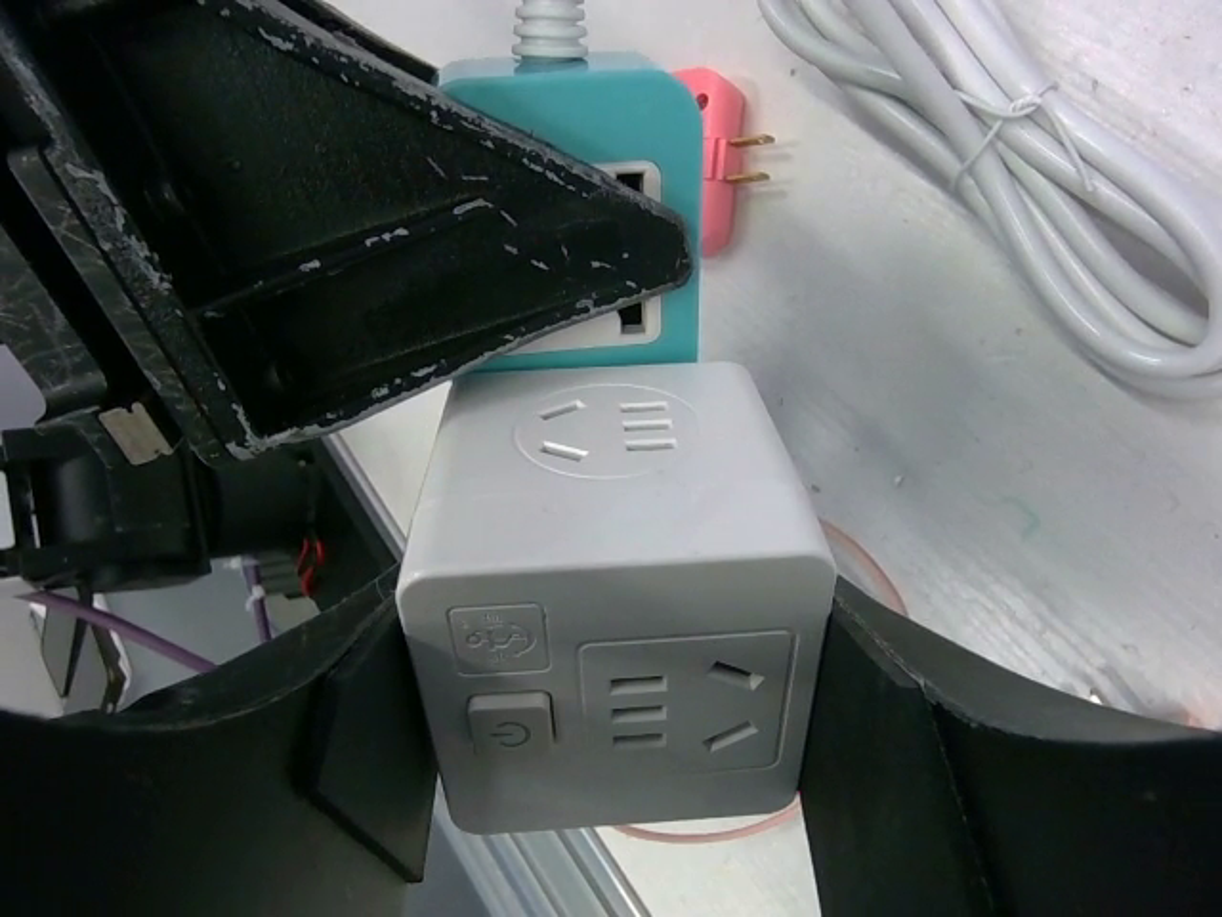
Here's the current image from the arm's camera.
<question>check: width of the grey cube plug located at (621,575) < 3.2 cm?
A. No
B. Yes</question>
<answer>A</answer>
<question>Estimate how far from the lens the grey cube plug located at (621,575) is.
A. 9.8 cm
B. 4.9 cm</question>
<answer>A</answer>
